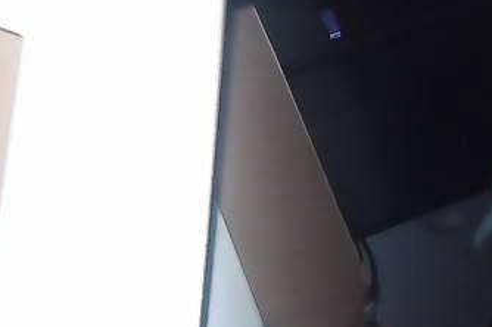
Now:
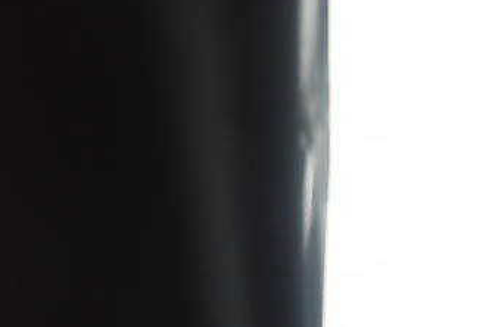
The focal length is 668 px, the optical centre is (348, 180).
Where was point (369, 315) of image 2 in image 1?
out of view
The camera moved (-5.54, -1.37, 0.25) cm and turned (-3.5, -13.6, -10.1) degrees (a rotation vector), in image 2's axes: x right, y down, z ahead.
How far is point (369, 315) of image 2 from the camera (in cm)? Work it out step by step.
Match in image 1: out of view, so can't triangulate
Depth ≈ 26.8 cm
